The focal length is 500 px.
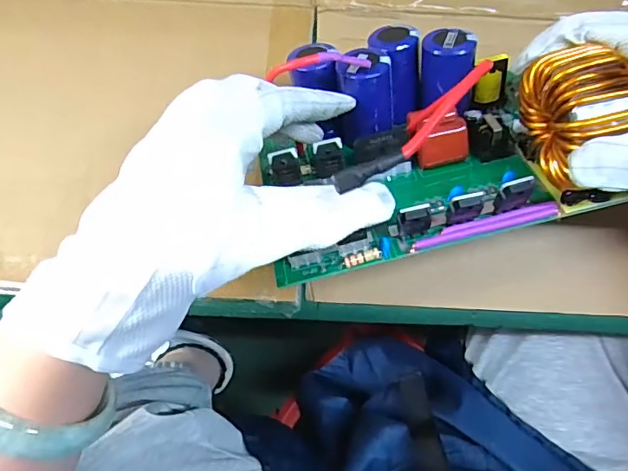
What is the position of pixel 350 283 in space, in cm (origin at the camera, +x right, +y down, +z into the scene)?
(2.4, 3.2, 32.6)

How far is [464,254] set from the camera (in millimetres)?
321

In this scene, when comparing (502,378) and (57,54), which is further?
(502,378)

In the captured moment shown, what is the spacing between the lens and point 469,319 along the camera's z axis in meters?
0.33

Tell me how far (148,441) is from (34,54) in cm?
27.8

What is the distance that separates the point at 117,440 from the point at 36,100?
0.769 feet

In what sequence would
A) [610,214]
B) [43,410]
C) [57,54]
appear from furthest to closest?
1. [57,54]
2. [610,214]
3. [43,410]

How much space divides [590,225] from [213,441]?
0.33m

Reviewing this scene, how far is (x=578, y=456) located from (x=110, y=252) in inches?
16.35

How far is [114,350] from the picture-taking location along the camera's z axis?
0.668 ft

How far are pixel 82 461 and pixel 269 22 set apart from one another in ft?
1.01

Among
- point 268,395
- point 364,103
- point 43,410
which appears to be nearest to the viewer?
point 43,410

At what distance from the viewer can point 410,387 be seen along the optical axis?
478mm

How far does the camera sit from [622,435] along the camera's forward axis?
400mm

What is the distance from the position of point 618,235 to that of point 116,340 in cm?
30.2

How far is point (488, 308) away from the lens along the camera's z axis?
12.67 inches

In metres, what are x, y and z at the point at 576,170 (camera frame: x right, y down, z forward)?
(0.108, -0.026, 0.197)

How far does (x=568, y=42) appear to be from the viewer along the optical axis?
222mm

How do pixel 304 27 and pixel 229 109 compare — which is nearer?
pixel 229 109

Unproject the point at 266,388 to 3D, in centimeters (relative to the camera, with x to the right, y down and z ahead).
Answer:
(-9.7, 31.6, 103.3)

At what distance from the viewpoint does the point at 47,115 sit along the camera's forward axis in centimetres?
35.1

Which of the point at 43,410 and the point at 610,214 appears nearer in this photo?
the point at 43,410

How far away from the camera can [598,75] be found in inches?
8.13
